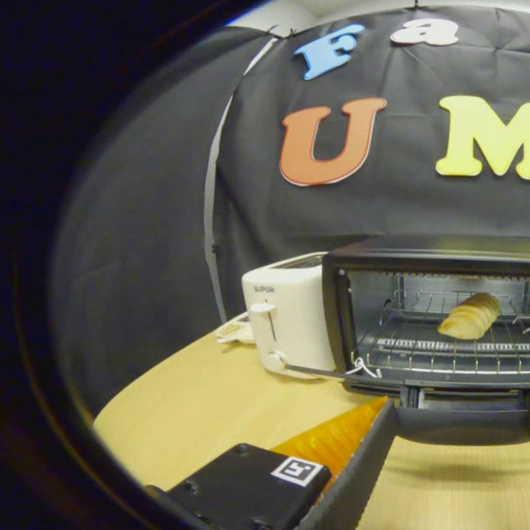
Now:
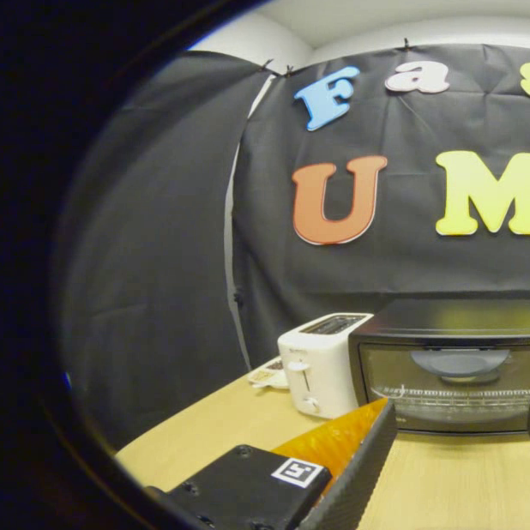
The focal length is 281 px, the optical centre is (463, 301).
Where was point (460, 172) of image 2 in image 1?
[466, 115]
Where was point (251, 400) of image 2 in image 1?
[217, 358]
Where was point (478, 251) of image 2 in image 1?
[481, 195]
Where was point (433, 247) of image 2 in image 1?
[431, 188]
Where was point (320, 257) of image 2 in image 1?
[305, 199]
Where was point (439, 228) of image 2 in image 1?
[439, 167]
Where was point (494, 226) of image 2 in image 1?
[500, 169]
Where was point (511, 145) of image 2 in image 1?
[521, 95]
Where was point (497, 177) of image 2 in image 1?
[506, 122]
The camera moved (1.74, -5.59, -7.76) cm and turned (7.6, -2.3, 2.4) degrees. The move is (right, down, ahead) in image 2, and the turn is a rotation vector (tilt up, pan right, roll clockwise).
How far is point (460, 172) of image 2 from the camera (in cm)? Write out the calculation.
Match in image 1: (466, 115)
Lens distortion: too large to triangulate
Depth ≈ 74.2 cm
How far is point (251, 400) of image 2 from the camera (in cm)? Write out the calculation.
Match in image 1: (217, 358)
Lens distortion: too large to triangulate
Depth ≈ 40.4 cm
